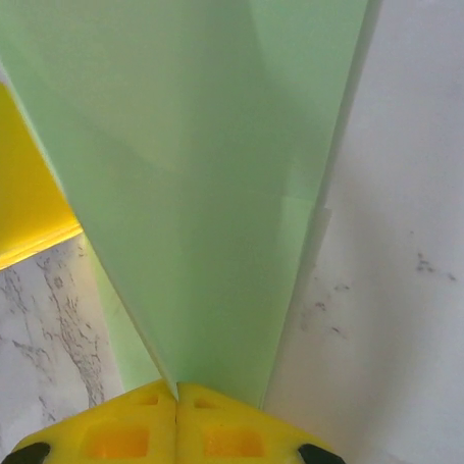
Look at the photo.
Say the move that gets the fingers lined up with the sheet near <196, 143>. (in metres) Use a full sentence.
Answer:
The horizontal and vertical correction to target the sheet near <196, 143> is 0.004 m right and 0.055 m up.
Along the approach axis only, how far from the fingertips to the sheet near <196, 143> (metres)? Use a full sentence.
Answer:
Along where the gripper points, the separation between its tips and the sheet near <196, 143> is 0.027 m.
